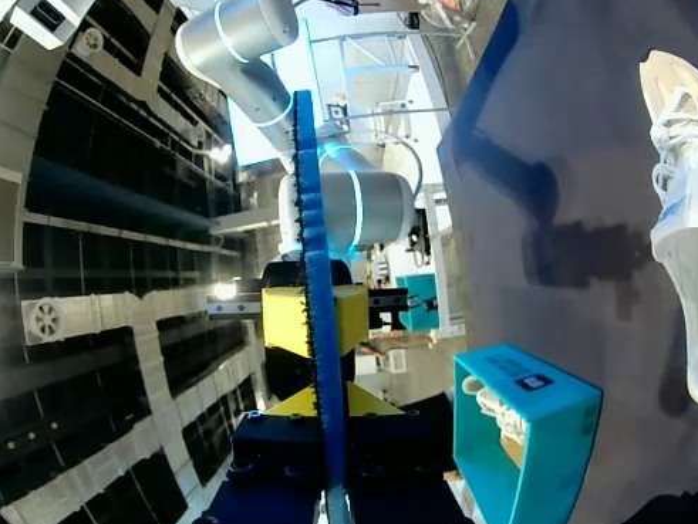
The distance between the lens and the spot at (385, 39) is 2.71 m.
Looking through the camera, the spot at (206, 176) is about 6.37 m away.
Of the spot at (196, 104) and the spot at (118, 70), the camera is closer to the spot at (118, 70).
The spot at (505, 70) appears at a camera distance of 0.43 m.
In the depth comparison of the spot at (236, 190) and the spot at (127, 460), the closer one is the spot at (127, 460).
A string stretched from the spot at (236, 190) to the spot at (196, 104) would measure 2.53 m.
